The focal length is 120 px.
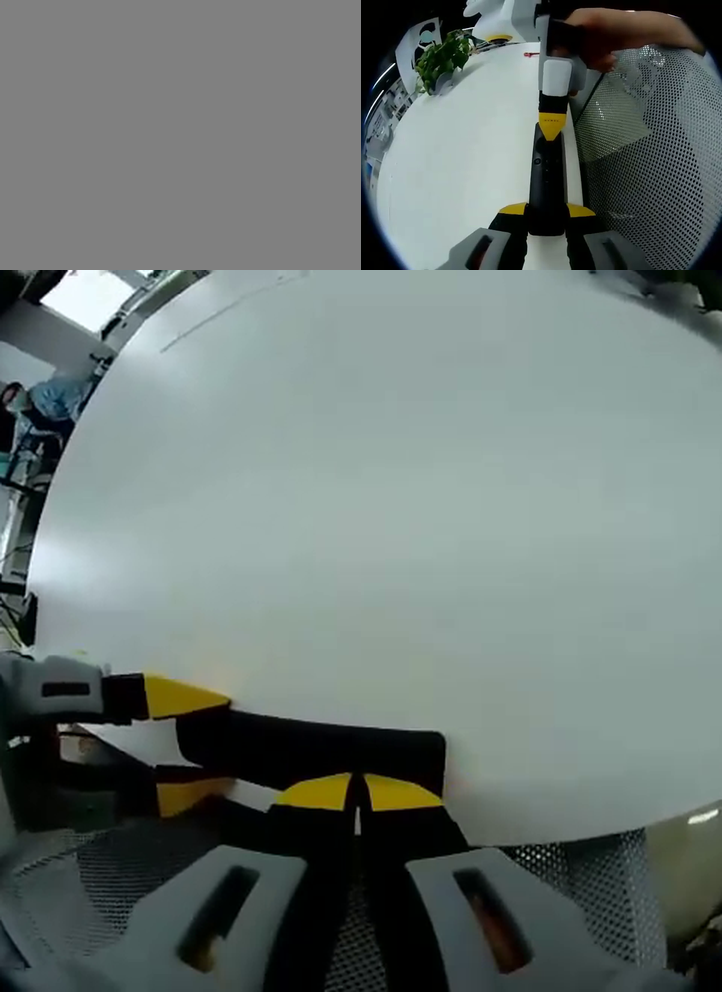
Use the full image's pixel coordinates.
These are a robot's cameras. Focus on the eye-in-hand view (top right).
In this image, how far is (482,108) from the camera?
23.1 centimetres

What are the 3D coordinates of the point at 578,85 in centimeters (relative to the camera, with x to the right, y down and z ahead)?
(2.9, -5.5, 9.9)

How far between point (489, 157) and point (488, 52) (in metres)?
1.218

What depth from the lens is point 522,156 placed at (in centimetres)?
16.3

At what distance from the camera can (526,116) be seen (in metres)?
0.208

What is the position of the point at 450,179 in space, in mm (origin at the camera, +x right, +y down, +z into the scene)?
(-159, 56, 139)

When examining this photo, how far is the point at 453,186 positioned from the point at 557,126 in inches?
7.00

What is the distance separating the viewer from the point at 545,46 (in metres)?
0.067

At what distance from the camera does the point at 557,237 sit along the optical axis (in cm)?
10.2

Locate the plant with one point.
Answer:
[439, 59]

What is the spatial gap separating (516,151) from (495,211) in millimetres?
89

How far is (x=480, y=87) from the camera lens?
29.6 centimetres

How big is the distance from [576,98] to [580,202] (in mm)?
198

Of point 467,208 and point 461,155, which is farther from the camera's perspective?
point 461,155

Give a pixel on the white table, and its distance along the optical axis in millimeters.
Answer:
(463, 152), 167 millimeters

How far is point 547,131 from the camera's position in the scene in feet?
0.431

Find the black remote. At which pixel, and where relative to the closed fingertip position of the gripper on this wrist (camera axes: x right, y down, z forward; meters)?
(547,185), offset (0.002, -0.006, -0.001)

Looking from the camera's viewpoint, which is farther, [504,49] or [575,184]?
[504,49]

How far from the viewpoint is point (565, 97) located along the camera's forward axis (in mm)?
99

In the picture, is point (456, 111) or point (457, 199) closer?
point (457, 199)
